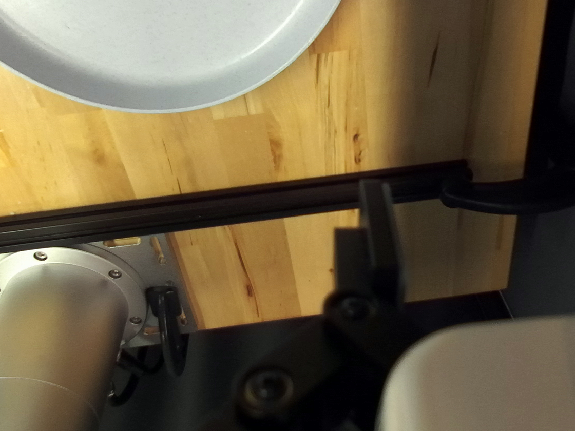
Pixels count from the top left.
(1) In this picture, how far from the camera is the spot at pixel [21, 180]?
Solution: 0.402 metres.
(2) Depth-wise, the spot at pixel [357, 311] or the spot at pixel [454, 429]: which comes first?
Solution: The spot at pixel [454, 429].
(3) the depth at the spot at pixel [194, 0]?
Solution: 0.328 metres.
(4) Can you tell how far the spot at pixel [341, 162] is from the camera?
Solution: 0.402 metres.
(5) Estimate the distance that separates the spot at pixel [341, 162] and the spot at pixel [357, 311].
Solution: 0.307 metres.
